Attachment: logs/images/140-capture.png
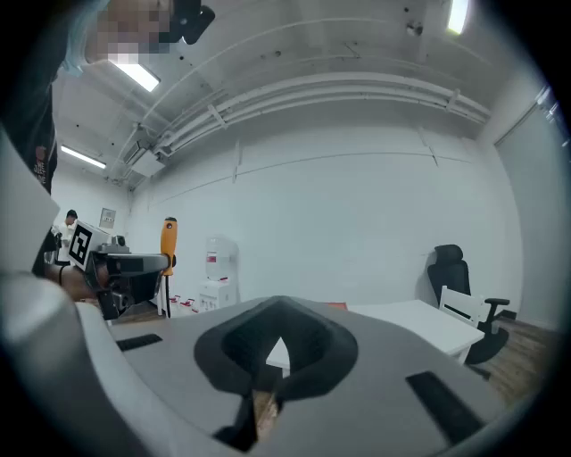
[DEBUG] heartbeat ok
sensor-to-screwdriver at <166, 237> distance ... 0.18 m
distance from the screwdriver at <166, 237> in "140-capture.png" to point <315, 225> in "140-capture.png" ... 1.16 m
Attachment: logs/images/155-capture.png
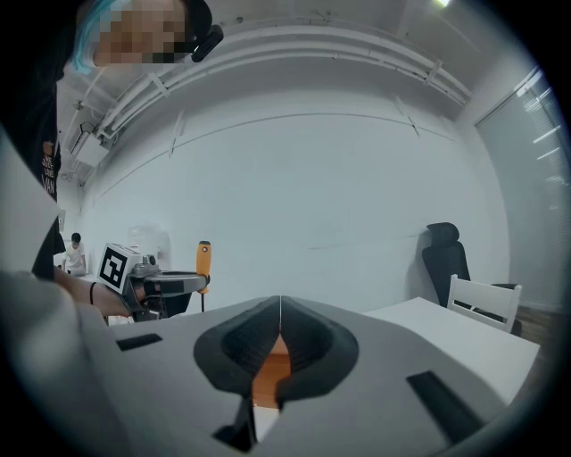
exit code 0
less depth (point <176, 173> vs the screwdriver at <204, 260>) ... The screwdriver at <204, 260>
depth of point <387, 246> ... 0.76 m
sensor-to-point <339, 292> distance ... 0.75 m
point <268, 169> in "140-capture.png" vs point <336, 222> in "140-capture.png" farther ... Point <268, 169> in "140-capture.png"
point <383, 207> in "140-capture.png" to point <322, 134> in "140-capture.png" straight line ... 1.11 m
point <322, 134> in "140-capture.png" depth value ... 1.41 m
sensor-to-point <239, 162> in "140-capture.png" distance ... 1.69 m
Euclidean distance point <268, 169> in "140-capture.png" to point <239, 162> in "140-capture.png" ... 0.51 m
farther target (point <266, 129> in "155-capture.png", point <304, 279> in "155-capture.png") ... Point <266, 129> in "155-capture.png"
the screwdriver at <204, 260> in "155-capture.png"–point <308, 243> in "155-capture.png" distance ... 0.66 m
